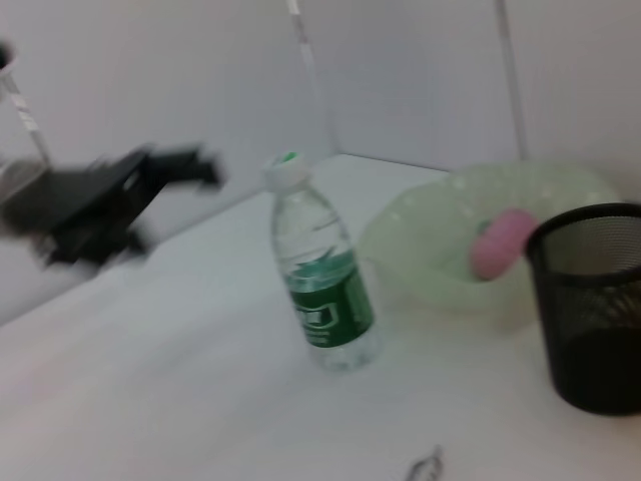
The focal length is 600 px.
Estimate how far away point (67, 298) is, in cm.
81.9
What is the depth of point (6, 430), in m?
0.576
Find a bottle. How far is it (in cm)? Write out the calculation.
Pixel: (310, 239)
Endpoints: (280, 157), (355, 368)
Apparent size = √((355 - 280)² + (368 - 157)²) = 224 px
Real size ≈ 17.8 cm
Depth = focal length · real size / apparent size = 600 · 17.8 / 224 = 47.7 cm
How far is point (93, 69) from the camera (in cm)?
79.5
